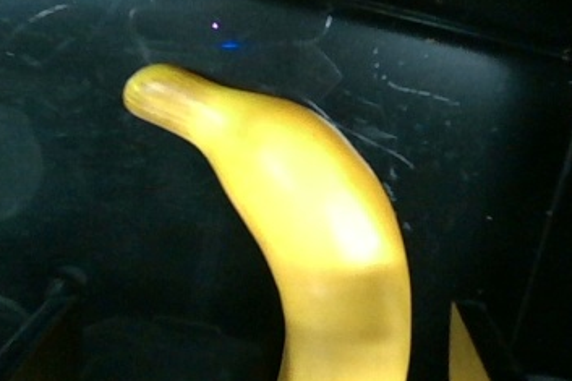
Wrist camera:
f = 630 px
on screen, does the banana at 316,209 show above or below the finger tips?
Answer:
Above
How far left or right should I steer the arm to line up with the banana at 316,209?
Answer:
Right by 1.3 cm
